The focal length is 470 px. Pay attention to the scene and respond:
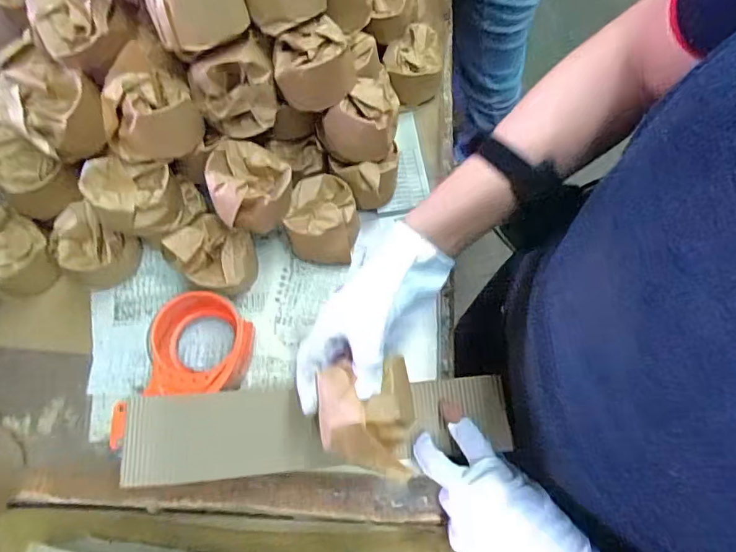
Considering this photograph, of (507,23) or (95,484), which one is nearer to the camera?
(95,484)

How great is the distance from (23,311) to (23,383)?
7.5cm

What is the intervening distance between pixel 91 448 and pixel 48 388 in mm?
78

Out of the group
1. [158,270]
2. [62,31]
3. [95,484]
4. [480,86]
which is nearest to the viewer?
[62,31]

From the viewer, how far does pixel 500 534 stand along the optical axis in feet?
1.256

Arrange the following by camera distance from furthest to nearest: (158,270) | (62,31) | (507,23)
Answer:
(507,23)
(158,270)
(62,31)

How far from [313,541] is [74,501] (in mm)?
225

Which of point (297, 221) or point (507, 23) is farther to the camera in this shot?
point (507, 23)

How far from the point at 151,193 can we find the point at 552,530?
441mm

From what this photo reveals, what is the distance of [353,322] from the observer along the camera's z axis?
14.90 inches

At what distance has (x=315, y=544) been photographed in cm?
42.7

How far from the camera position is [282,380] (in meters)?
0.479

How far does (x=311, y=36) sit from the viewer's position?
427 mm

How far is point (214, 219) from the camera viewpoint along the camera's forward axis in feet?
1.552

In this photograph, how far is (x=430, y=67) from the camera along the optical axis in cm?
55.1

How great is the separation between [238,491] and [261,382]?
102 mm

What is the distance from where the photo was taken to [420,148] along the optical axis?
1.834 ft

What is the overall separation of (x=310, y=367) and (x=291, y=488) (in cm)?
13.7

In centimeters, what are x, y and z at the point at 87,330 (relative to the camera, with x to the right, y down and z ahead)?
(-29.0, 5.6, 48.9)

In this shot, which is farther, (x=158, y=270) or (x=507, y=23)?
(x=507, y=23)

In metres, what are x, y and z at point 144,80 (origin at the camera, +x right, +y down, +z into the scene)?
(-0.192, -0.168, 0.407)

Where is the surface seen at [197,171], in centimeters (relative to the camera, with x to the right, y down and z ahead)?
(-17.9, -10.9, 49.7)

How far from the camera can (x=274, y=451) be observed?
1.400ft
